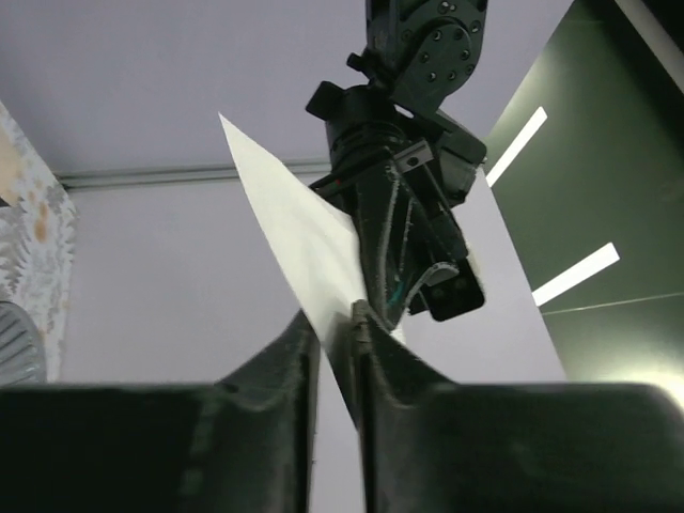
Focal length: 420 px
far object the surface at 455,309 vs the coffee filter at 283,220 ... The surface at 455,309
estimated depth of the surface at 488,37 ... 29.8 inches
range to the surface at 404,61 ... 10.3 inches
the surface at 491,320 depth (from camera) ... 34.0 inches
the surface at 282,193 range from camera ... 5.5 inches
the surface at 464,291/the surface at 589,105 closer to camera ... The surface at 464,291
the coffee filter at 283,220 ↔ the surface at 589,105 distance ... 100.7 inches
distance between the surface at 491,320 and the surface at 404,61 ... 27.8 inches
